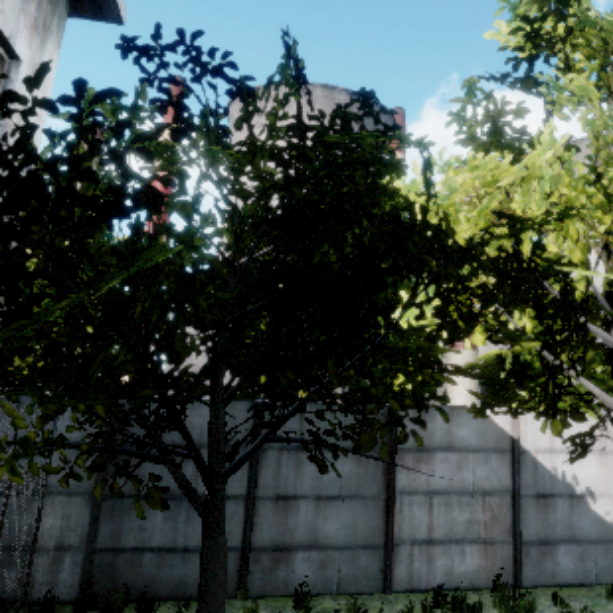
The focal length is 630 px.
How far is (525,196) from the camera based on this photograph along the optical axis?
6585 mm

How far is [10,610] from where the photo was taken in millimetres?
13267

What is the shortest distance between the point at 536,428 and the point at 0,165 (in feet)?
43.1

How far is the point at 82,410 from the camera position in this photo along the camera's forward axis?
6795 millimetres

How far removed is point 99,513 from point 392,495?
18.9 feet

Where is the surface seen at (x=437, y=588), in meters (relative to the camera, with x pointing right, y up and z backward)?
(2.69, -5.32, -12.87)

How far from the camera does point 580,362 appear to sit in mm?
8147

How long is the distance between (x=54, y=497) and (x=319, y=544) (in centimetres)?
521

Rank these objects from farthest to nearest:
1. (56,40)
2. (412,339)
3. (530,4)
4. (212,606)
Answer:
(412,339) > (56,40) > (530,4) > (212,606)

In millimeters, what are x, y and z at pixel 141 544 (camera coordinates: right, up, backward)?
(-2978, -4418, -13679)

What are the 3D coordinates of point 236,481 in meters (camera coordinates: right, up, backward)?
(-1.25, -3.40, -13.90)

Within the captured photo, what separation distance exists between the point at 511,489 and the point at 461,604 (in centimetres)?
290

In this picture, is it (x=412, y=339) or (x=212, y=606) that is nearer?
(x=212, y=606)

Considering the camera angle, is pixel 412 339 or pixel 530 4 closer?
pixel 530 4

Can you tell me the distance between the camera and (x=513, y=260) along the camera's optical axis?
6273 mm

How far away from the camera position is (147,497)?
6.50 meters

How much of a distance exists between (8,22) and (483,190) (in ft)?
20.9

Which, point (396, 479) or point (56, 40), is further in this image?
point (396, 479)

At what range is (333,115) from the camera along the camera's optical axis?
295 inches

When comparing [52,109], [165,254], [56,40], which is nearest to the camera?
[165,254]

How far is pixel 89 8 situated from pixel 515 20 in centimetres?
701

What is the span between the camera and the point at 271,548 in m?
13.8

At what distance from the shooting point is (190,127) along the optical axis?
6721 millimetres
